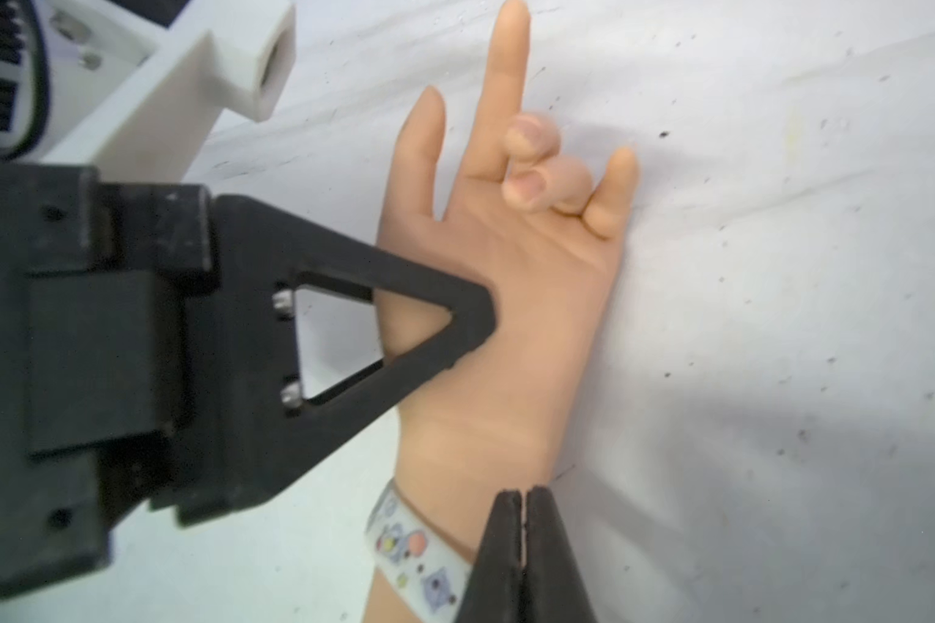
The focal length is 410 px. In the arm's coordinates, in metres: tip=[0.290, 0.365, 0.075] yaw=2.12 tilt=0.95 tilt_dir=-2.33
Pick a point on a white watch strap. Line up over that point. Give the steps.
White watch strap: at (423, 568)
Going straight down, the gripper lands at: (579, 506)
Error right in the picture ≈ -0.035 m
Error up in the picture ≈ -0.013 m
Picture right, in the arm's axes = (cos(yaw), sin(yaw)) = (cos(2.12), sin(2.12)) = (-0.522, 0.853)
Picture up, in the arm's axes = (-sin(yaw), cos(yaw)) = (-0.853, -0.522)
Move = error right × picture right + error up × picture up = -0.035 × (-0.522, 0.853) + (-0.013) × (-0.853, -0.522) = (0.029, -0.023) m
Goal = tip + move = (0.290, 0.365) + (0.029, -0.023) = (0.319, 0.342) m
Length of the move = √(0.029² + (-0.023)²) = 0.037 m
Lined up before the move (within 0.02 m)? 0.037 ≥ 0.02, so no
